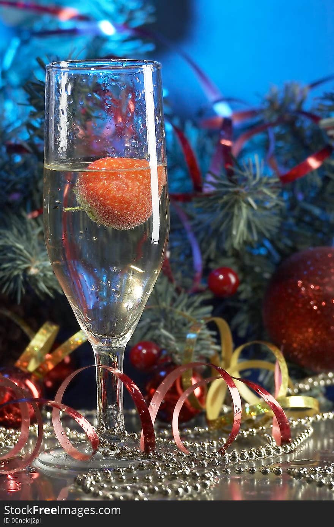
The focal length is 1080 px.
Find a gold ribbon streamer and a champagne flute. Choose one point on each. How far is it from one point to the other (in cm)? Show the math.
Gold ribbon streamer: pixel (235, 370), depth ≈ 60.0 cm
Champagne flute: pixel (105, 211), depth ≈ 48.7 cm
Gap across the image ≈ 10.6 cm
Depth gap = 60.0 - 48.7 = 11.3 cm
Total distance = √(gap across the image² + depth gap²) = √(10.6² + 11.3²) = 15.5 cm
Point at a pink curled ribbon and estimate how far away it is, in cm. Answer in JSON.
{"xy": [135, 398], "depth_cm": 50.4}
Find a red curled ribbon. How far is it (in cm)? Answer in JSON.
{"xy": [175, 417], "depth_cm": 52.3}
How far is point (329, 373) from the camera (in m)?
0.635
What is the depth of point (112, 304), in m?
0.498
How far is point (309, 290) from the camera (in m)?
0.608
